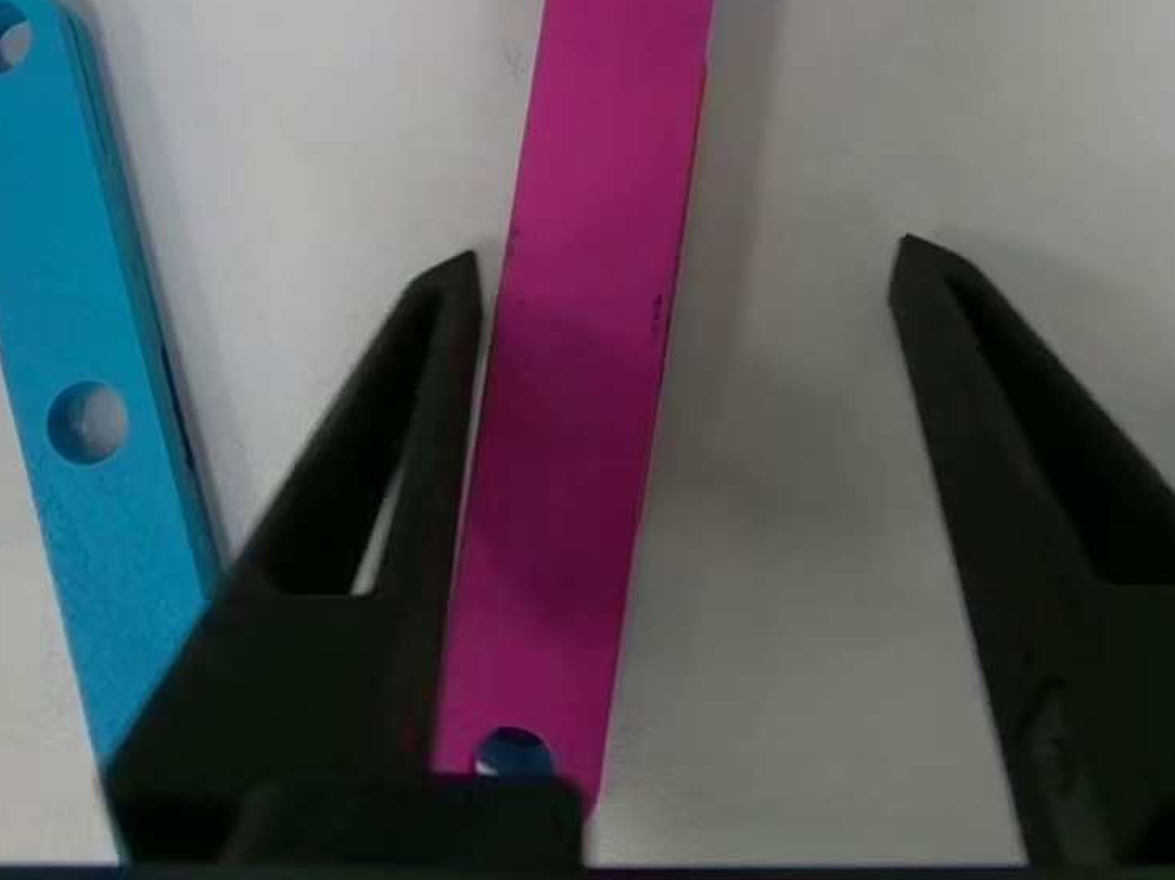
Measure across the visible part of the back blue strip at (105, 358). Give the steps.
True span ≈ 1.9 cm
Opposite edges: (5, 382), (166, 344)
Span in pixels = √((166 - 5)² + (382 - 344)²) = 165 px
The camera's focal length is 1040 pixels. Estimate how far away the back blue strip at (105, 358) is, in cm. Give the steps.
Depth = focal length × true span / span in pixels = 1040 × 1.9 / 165 = 12.0 cm
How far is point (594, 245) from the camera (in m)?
0.118
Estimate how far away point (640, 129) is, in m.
0.119
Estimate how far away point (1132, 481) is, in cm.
9.7
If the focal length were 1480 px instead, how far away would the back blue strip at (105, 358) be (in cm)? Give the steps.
Depth = focal length × true span / span in pixels = 1480 × 1.9 / 165 = 17.0 cm
